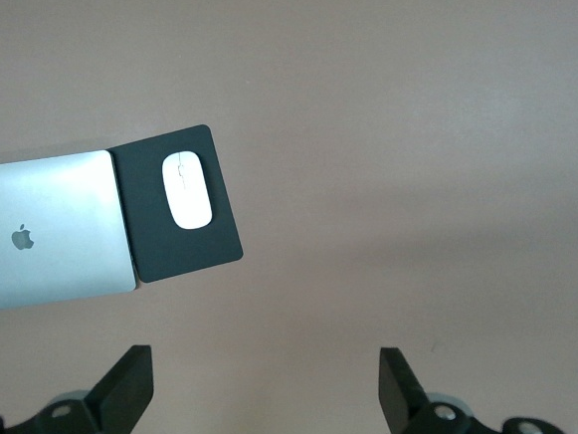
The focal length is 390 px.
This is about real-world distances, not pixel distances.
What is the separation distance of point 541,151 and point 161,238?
1.959 ft

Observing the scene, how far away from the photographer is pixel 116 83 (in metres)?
0.55

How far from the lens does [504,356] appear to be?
0.63 metres

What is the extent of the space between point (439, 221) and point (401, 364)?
50.3cm

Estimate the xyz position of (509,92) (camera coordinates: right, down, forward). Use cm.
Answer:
(33.4, -18.9, 57.9)

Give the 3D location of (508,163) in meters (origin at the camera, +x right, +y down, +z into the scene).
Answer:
(0.339, -0.082, 0.591)

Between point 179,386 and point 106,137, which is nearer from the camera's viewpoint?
point 106,137

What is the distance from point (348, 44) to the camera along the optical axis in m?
0.56

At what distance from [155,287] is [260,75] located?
353 millimetres

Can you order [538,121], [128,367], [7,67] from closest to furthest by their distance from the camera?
[128,367]
[7,67]
[538,121]

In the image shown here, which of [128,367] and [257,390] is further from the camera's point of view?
[257,390]

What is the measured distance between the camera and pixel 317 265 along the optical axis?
595 mm

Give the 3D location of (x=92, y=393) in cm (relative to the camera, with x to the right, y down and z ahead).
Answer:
(-6.0, 5.4, 11.5)

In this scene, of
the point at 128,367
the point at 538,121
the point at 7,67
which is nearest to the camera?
the point at 128,367

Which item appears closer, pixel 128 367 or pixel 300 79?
pixel 128 367

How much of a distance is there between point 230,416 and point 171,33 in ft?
1.94

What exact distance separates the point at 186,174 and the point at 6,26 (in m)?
0.32

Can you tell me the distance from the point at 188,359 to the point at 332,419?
25.5cm

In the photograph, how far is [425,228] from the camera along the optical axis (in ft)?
1.96

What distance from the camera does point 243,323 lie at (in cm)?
60.0

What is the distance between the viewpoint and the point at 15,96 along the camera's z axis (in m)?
0.55

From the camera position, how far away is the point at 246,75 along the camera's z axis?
55.9 centimetres

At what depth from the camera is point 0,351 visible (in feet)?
1.93
